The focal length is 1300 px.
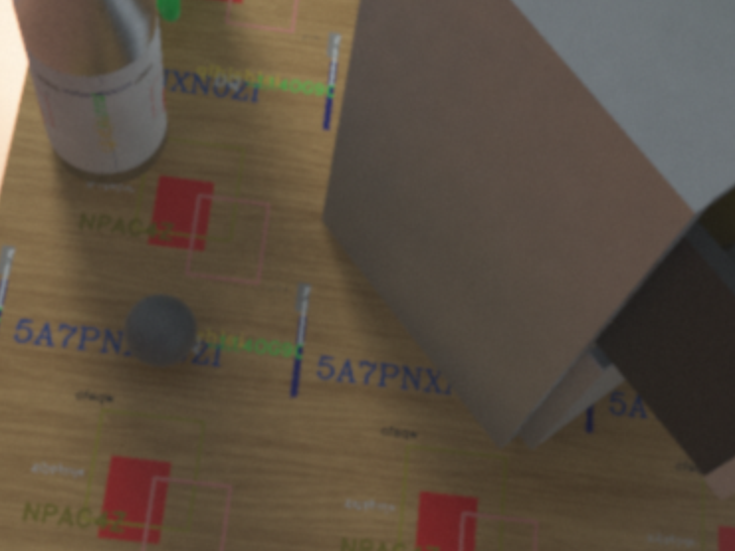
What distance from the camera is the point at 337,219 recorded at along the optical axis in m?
0.733

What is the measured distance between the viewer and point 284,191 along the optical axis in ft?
2.505

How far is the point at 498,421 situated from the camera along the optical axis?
696 millimetres

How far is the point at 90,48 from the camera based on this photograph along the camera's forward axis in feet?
2.027

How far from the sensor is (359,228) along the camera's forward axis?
710mm

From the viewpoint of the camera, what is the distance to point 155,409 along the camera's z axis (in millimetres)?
709

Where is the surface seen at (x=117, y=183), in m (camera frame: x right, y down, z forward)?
(-0.144, -0.053, 0.754)

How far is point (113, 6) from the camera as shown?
0.610 metres

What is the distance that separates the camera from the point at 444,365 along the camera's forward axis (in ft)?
2.358
